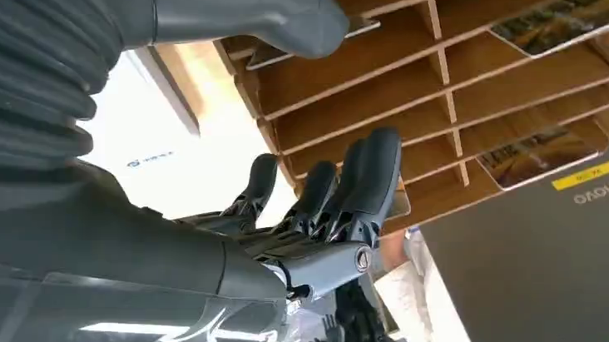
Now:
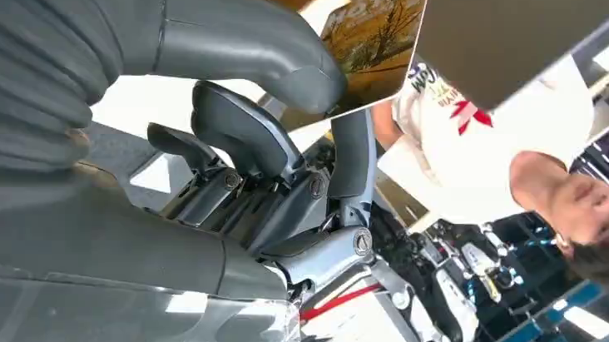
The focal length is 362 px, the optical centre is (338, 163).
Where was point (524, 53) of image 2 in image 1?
[536, 330]
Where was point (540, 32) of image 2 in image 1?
[558, 313]
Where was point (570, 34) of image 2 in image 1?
[587, 332]
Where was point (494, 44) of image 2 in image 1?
[510, 303]
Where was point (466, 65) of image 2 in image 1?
[477, 312]
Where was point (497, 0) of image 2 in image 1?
[525, 253]
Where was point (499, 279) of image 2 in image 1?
out of view
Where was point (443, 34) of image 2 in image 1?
[465, 264]
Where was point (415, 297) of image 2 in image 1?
out of view
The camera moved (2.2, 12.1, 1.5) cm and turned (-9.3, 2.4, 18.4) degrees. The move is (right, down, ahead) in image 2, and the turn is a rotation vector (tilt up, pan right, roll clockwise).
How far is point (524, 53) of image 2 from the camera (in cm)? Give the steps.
In image 1: (536, 330)
Lens distortion: small
With the camera's turn undone = (536, 330) rotated by (9.3, -2.4, -18.4) degrees = (539, 199)
Shift in y = 199 − 53 = 146 px
Pixels from centre = 199 − 163 = 36 px
Depth = (focal length × move down − pixels from centre × move ahead) ÷ shift = (362 × 12.1 − 36 × 1.5) ÷ 146 = (4380.2 − 54) ÷ 146 = 4326.2 ÷ 146 = 29.6 cm
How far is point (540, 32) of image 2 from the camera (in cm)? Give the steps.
In image 1: (558, 313)
Lens distortion: small
With the camera's turn undone = (558, 313) rotated by (9.3, -2.4, -18.4) degrees = (555, 178)
Shift in y = 178 − 32 = 146 px
Pixels from centre = 178 − 163 = 15 px
Depth = (focal length × move down − pixels from centre × move ahead) ÷ shift = (362 × 12.1 − 15 × 1.5) ÷ 146 = (4380.2 − 22.5) ÷ 146 = 4357.7 ÷ 146 = 29.8 cm
